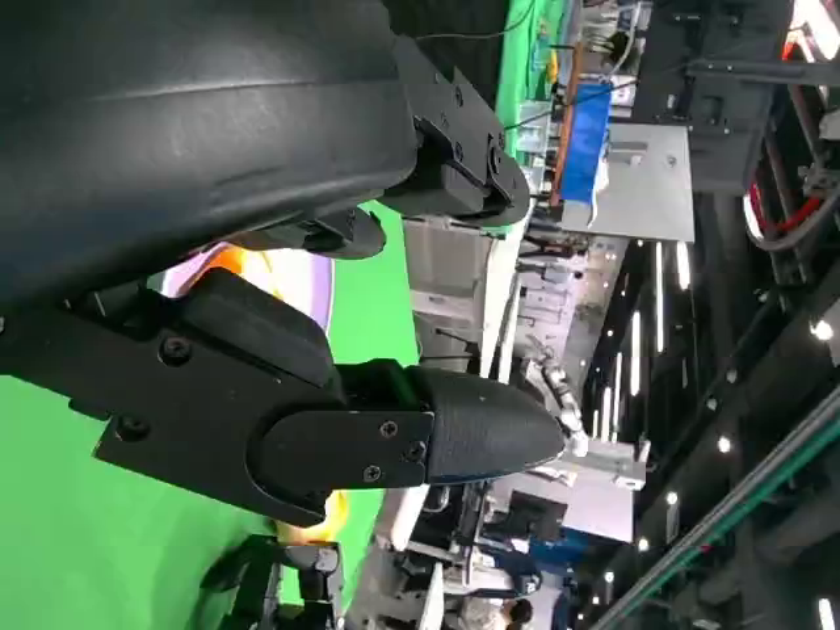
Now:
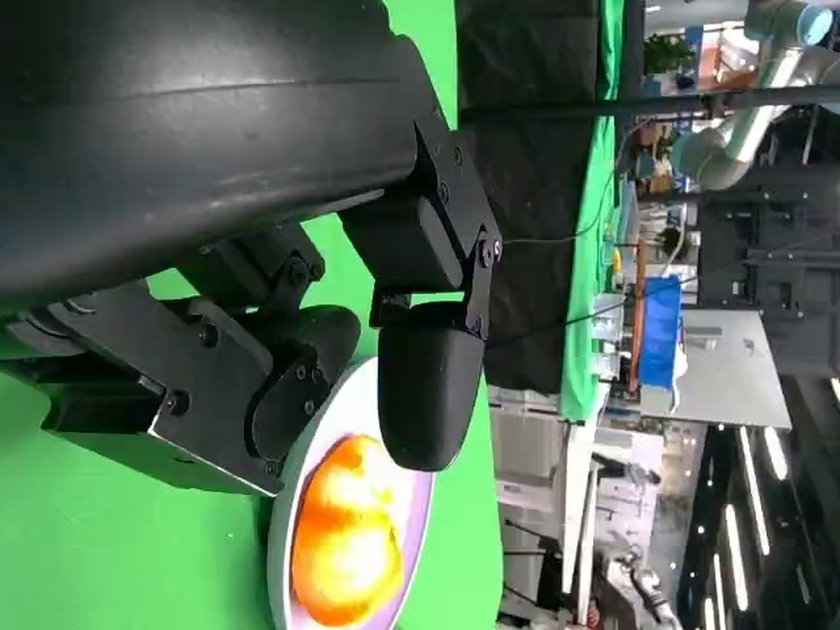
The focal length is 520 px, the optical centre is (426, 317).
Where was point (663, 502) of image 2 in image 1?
[581, 310]
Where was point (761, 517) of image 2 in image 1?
[661, 321]
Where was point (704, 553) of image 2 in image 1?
[610, 351]
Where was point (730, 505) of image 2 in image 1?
[637, 312]
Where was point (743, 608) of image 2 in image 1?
[635, 393]
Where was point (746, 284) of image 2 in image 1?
[681, 97]
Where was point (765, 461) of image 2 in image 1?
[673, 272]
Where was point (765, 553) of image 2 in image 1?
[659, 350]
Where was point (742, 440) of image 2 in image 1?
[656, 254]
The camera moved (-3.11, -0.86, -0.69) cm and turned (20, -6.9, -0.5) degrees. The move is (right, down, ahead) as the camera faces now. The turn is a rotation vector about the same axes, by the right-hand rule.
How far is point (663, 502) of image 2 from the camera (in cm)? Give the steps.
In image 1: (581, 310)
Lens distortion: small
Corrected for the turn = (581, 310) rotated by (-20, 6.9, 0.5) degrees = (664, 505)
Disparity in y = 505 - 502 = 3 px, too small to triangulate
Estimated depth ≈ 526.0 cm
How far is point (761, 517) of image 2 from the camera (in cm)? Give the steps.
In image 1: (661, 321)
Lens distortion: small
Corrected for the turn = (661, 321) rotated by (-20, 6.9, 0.5) degrees = (761, 521)
Disparity in y = 521 - 517 = 4 px, too small to triangulate
Estimated depth ≈ 480.2 cm
